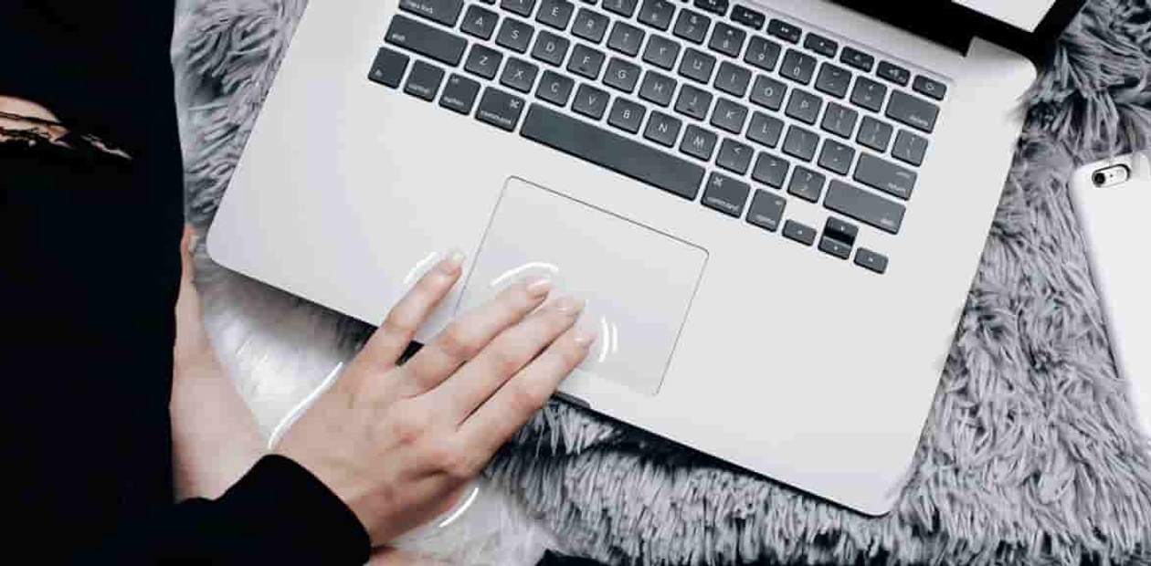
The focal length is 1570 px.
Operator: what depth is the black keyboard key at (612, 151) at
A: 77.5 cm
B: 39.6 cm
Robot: A: 77.5 cm
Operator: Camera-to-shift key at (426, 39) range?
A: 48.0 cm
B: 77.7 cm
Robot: B: 77.7 cm
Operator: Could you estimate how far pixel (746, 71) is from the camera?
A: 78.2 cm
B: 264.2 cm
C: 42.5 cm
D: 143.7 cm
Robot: A: 78.2 cm
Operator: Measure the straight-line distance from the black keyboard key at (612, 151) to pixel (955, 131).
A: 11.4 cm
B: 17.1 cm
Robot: B: 17.1 cm
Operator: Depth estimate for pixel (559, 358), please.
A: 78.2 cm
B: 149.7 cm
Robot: A: 78.2 cm
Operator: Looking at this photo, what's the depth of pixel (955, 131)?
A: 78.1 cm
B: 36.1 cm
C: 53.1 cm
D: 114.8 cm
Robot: A: 78.1 cm
